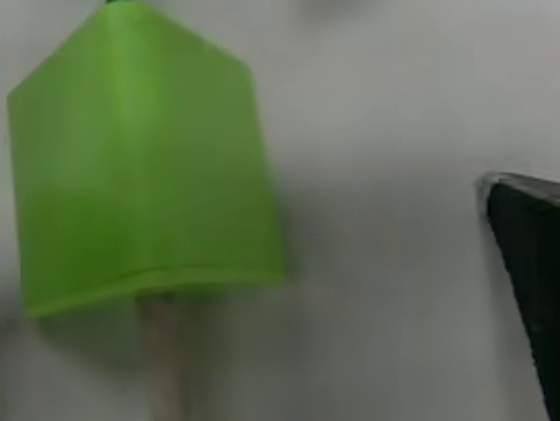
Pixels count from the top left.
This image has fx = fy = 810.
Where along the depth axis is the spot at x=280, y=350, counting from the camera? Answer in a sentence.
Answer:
Seen from the camera, the spot at x=280, y=350 lies at a depth of 103 mm.
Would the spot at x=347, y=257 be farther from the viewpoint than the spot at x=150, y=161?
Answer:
Yes.
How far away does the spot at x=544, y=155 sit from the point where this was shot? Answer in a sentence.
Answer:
From the look of it, the spot at x=544, y=155 is 114 mm from the camera.
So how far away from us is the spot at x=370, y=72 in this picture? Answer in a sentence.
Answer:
Seen from the camera, the spot at x=370, y=72 lies at a depth of 112 mm.
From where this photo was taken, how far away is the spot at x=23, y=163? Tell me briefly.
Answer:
The spot at x=23, y=163 sits 98 mm from the camera.
